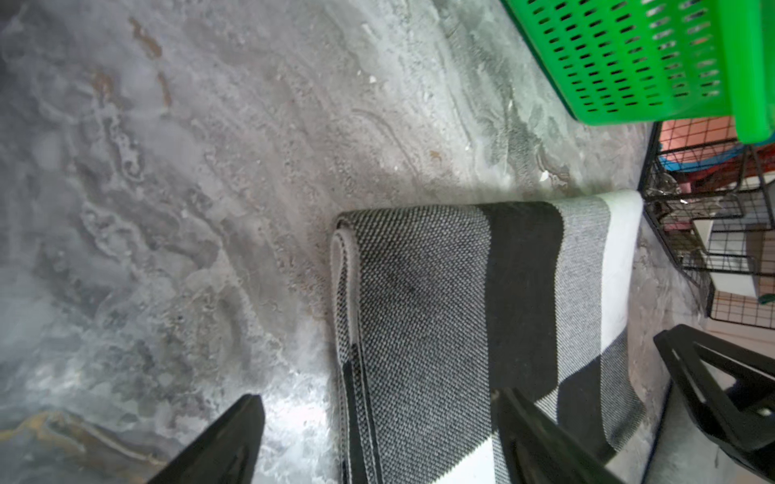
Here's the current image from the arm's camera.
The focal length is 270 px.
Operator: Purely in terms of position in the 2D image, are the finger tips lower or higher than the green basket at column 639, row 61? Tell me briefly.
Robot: In the 2D image, the finger tips appear lower than the green basket at column 639, row 61.
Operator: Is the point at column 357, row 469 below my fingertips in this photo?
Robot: Yes.
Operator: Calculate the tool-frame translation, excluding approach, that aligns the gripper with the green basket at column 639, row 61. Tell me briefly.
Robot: Go 15.2 cm to the right and 10.7 cm up.
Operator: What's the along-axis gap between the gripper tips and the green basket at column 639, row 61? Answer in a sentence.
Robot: Along where the gripper points, the separation between its tips and the green basket at column 639, row 61 is 12.6 cm.
